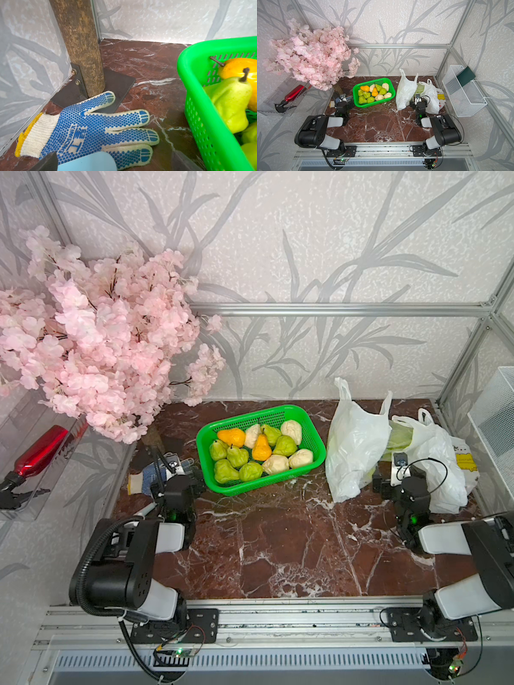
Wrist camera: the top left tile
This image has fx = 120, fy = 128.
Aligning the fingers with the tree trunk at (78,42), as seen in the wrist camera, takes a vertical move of 2.8 inches up.
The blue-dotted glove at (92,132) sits 4.2 inches from the gripper's fingertips.
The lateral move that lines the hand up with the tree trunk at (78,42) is 2.0 inches left.
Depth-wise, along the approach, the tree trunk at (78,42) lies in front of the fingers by 4.6 inches.
